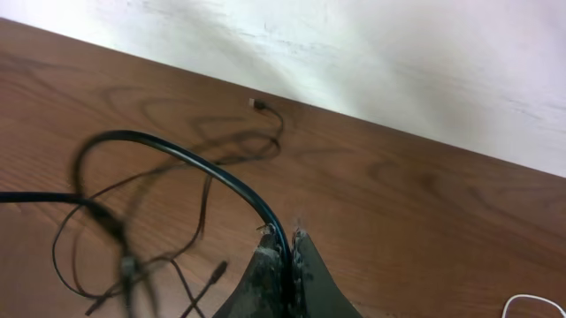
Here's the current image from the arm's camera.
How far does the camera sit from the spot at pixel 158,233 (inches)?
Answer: 18.2in
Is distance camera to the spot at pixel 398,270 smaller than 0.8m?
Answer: yes
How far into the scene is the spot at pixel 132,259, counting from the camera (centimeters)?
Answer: 44.6cm
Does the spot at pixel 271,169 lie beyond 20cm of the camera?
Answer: yes
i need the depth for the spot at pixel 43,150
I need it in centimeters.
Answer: 52.0cm
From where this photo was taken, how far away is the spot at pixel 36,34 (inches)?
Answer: 24.7in
